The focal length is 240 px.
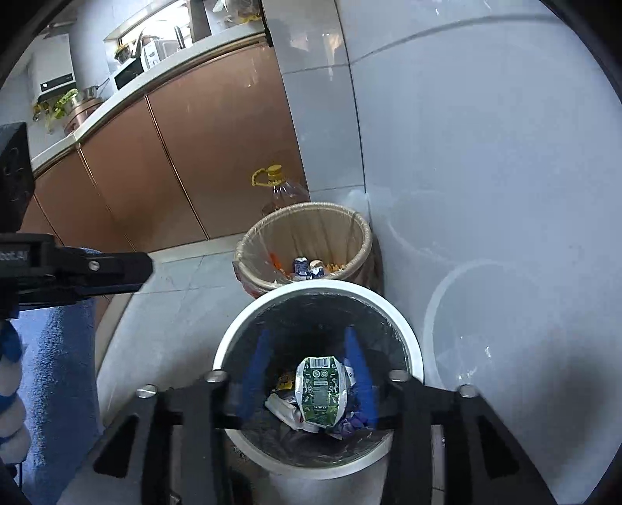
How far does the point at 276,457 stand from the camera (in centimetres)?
19.6

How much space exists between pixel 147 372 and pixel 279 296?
2.182 ft

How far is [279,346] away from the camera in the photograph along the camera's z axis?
0.364 meters

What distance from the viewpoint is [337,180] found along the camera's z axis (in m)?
0.552

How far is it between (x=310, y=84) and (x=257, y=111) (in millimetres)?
248

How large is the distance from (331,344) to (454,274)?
0.957 feet

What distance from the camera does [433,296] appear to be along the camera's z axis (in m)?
0.209

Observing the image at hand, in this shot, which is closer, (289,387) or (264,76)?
(289,387)

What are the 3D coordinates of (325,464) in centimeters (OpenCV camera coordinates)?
(1.9, 19.9, 18.5)

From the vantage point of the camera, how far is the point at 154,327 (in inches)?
29.79

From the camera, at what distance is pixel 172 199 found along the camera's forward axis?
2.538 ft

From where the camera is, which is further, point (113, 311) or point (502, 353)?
point (113, 311)

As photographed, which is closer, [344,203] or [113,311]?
[344,203]

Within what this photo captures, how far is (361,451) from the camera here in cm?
19.1

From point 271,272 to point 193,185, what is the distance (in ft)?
1.790

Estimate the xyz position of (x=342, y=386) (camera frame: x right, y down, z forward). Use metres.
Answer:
(0.055, 0.180, 0.336)

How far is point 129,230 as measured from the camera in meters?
0.873

